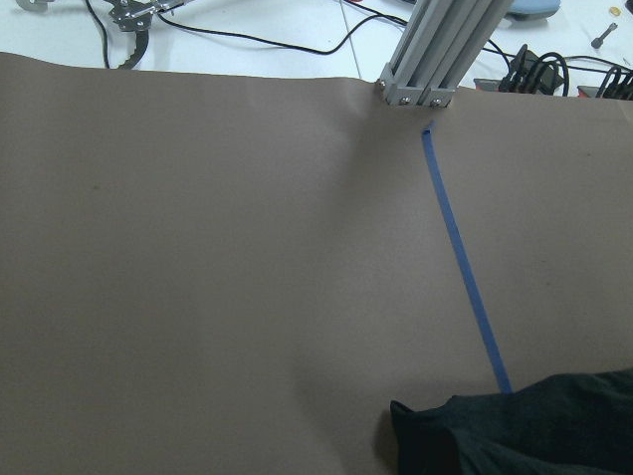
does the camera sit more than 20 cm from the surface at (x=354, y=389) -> Yes
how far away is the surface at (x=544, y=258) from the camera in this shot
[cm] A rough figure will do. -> 40 cm
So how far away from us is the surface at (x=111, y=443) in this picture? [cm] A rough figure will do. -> 26 cm
